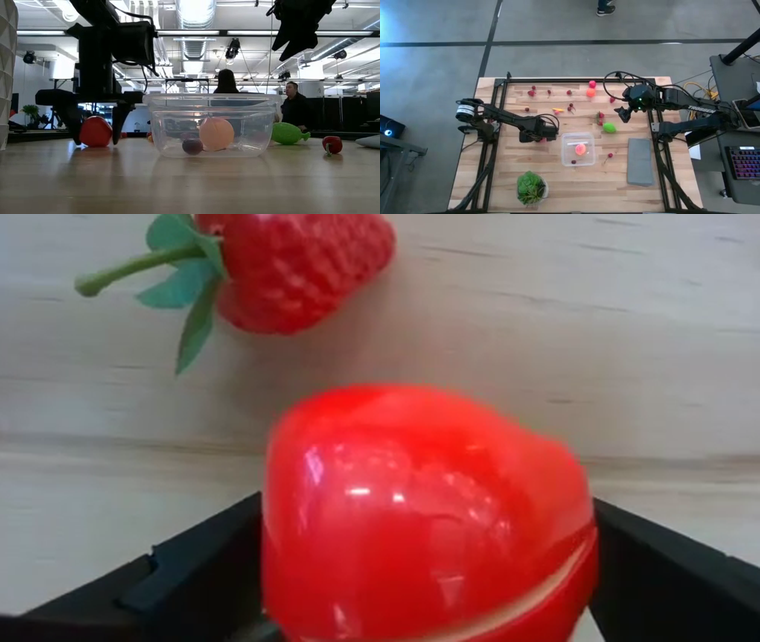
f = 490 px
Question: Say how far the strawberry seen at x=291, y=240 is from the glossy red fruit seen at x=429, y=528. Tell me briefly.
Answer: 1.9 inches

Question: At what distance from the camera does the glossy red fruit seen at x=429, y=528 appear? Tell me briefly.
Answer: 2.7 inches.

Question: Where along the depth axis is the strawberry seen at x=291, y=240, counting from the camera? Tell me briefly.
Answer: I'd say 2.9 inches.

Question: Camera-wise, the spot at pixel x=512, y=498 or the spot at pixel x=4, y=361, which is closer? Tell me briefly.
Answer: That's the spot at pixel x=512, y=498.

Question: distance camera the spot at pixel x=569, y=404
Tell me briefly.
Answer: It's 4.3 inches away.

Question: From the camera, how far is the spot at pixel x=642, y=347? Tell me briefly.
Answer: The depth is 4.2 inches.

